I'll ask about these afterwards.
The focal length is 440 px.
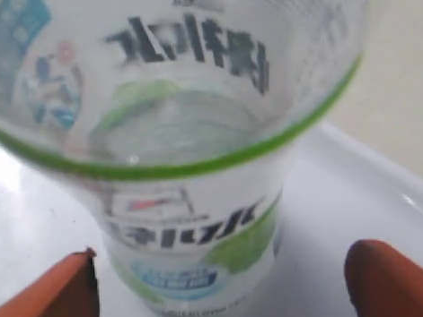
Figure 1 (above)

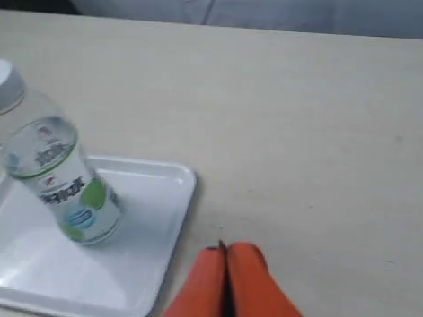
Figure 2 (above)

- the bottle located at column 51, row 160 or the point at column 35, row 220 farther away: The point at column 35, row 220
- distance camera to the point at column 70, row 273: 49.4cm
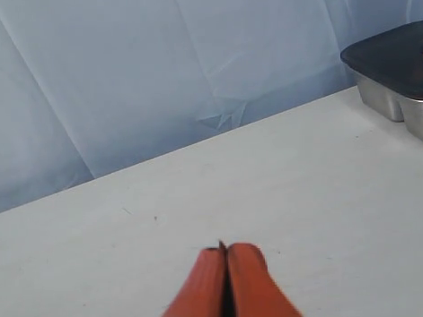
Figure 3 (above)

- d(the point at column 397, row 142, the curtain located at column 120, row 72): 42.3cm
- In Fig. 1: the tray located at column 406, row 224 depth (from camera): 21.0cm
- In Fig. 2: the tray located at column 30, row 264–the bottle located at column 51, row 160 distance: 17.3cm
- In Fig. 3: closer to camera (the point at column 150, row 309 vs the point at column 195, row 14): The point at column 150, row 309
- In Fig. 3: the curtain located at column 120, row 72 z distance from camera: 70.3cm
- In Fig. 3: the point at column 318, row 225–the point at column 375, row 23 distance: 42.0cm
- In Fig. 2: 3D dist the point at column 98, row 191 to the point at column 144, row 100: 22.0cm
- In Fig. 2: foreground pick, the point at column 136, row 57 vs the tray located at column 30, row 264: The tray located at column 30, row 264
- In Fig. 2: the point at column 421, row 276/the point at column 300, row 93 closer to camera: The point at column 421, row 276
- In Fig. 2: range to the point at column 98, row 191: 46.9cm
